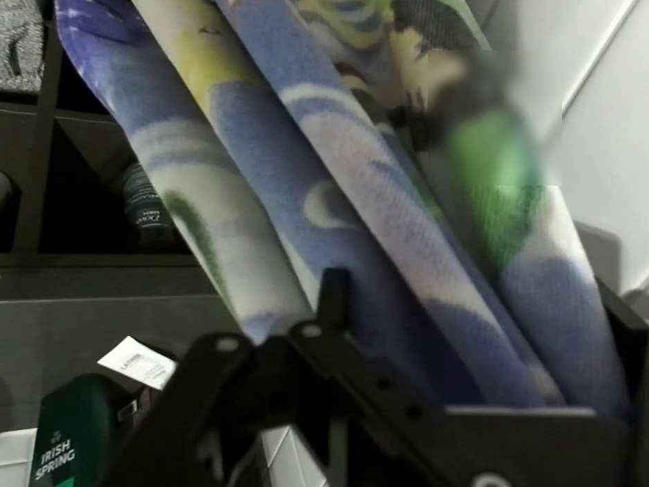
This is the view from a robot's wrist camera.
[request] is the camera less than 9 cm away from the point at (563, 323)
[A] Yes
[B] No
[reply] B
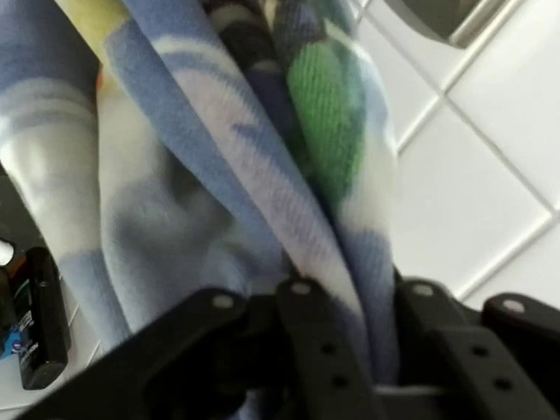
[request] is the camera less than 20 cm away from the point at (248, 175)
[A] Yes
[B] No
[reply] A
